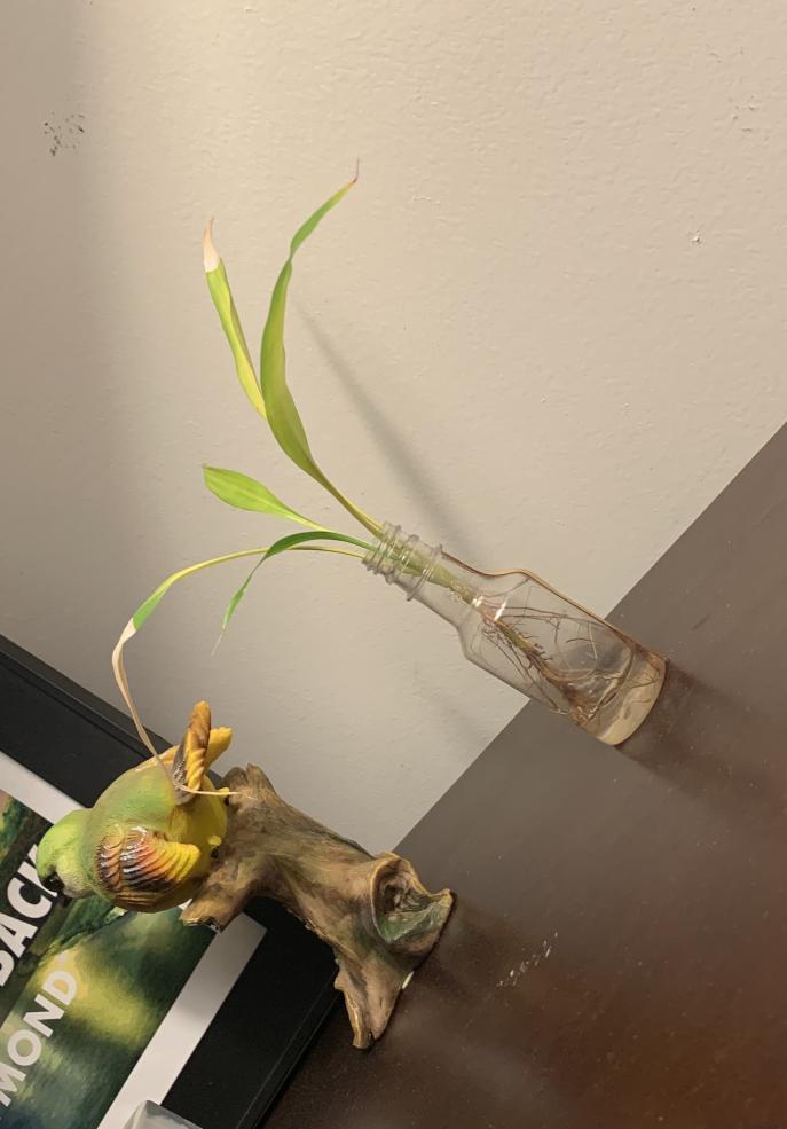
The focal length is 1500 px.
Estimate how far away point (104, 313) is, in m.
0.775
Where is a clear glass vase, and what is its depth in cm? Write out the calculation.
Location: (530, 635)
Edge pixels: (377, 543), (650, 708)
Size in pixels = sqrt((650 - 377)^2 + (708 - 543)^2) = 319 px
Physical size: about 13.8 cm
Distance = focal length * physical size / size in pixels = 1500 * 13.8 / 319 = 64.9 cm
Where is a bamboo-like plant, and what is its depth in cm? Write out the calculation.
Location: (425, 572)
Edge pixels: (205, 269), (631, 728)
Size in pixels = sqrt((631 - 205)^2 + (728 - 269)^2) = 626 px
Physical size: about 27.0 cm
Distance = focal length * physical size / size in pixels = 1500 * 27.0 / 626 = 64.7 cm
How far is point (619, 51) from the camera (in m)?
0.655
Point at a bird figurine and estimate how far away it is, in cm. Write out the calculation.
Location: (146, 828)
Edge pixels: (65, 896), (230, 738)
Size in pixels = sqrt((230 - 65)^2 + (896 - 738)^2) = 228 px
Physical size: about 9.7 cm
Distance = focal length * physical size / size in pixels = 1500 * 9.7 / 228 = 63.8 cm
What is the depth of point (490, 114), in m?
0.677
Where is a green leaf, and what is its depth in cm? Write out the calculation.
Location: (277, 374)
Edge pixels: (298, 229), (353, 515)
Size in pixels = sqrt((353 - 298)^2 + (515 - 229)^2) = 291 px
Physical size: about 11.7 cm
Distance = focal length * physical size / size in pixels = 1500 * 11.7 / 291 = 60.3 cm
